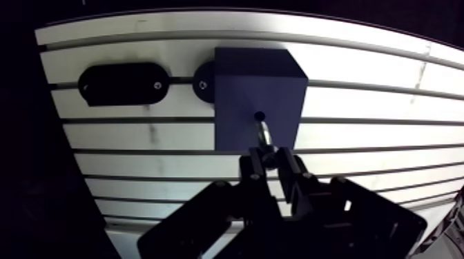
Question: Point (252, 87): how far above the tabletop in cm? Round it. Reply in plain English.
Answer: Relative to the tabletop, the height of point (252, 87) is 7 cm.

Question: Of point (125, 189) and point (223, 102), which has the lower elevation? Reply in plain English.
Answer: The one that's lower is point (125, 189).

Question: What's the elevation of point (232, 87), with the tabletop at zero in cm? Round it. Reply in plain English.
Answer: Point (232, 87) is 7 cm above the tabletop.

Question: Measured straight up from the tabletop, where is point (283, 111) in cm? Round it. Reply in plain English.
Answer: Point (283, 111) is 7 cm above the tabletop.

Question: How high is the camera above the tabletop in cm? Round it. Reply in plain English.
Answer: The lens's height over the tabletop is 25 cm.

